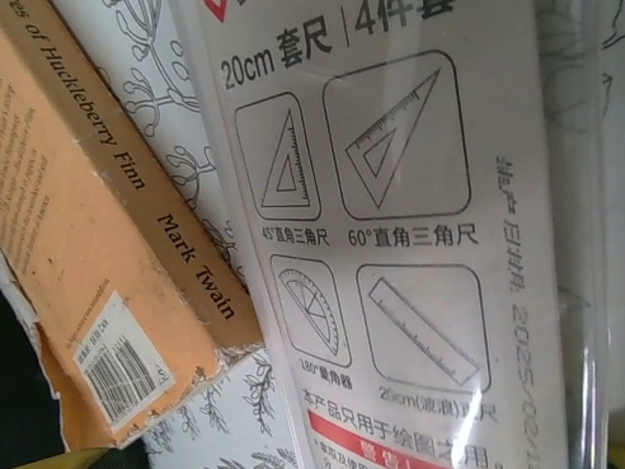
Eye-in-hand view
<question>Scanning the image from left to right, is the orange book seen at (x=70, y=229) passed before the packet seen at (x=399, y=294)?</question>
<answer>yes</answer>
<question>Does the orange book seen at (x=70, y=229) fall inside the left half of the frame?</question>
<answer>yes</answer>
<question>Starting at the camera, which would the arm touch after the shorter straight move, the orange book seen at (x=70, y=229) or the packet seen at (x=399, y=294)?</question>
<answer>the packet</answer>
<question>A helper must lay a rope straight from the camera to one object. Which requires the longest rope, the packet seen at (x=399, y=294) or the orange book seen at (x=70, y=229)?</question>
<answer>the orange book</answer>
